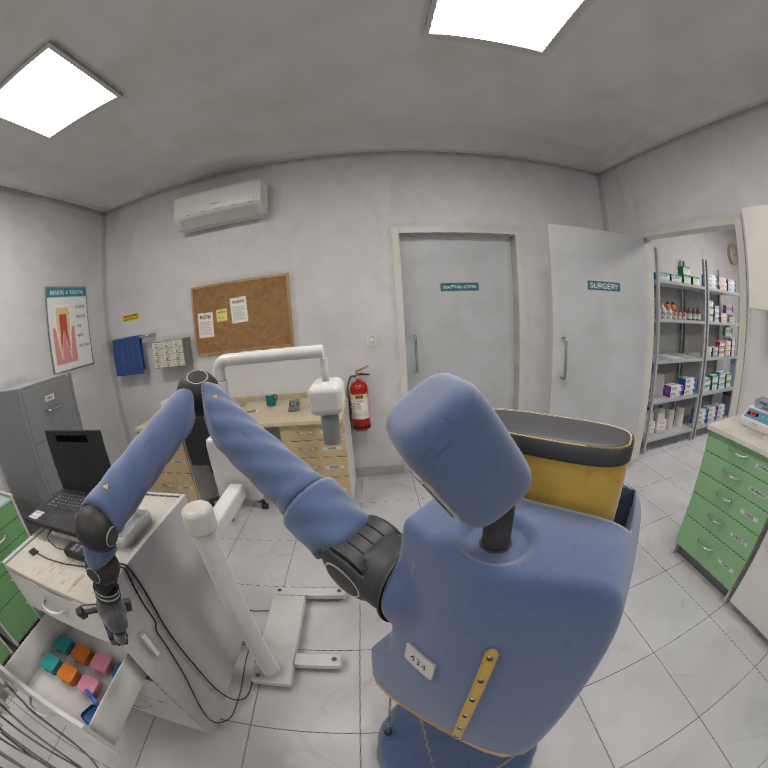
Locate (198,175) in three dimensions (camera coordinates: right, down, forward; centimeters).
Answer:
(-159.2, -178.9, 220.7)

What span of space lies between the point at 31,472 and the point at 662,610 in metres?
3.602

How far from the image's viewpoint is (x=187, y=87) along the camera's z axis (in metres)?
1.066

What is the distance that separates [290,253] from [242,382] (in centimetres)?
115.3

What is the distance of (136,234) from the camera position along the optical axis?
2.347 metres

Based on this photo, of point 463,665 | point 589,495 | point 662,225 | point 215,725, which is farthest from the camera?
point 662,225

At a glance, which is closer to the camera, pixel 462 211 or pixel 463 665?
pixel 463 665

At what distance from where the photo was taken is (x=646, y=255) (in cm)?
212.6

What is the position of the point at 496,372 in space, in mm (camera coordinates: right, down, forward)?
(1004, -103, 2902)

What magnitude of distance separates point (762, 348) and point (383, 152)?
3115 mm

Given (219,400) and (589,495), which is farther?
(219,400)

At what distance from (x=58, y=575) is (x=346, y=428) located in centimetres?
202.9

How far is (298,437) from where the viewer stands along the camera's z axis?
2.232 metres

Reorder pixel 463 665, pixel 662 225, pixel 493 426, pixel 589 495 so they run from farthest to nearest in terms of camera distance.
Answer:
1. pixel 662 225
2. pixel 589 495
3. pixel 463 665
4. pixel 493 426

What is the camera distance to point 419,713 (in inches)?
16.31

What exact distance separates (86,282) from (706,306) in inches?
244.28

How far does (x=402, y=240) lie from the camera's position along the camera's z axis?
2612 mm

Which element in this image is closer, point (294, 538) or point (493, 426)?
point (493, 426)

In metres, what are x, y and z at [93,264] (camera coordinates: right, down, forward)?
(-2.759, -1.135, 2.225)

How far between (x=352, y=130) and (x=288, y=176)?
704 millimetres

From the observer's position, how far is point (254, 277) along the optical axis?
251.0 cm

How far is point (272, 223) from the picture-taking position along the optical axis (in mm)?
2437

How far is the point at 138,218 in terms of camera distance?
2312 millimetres
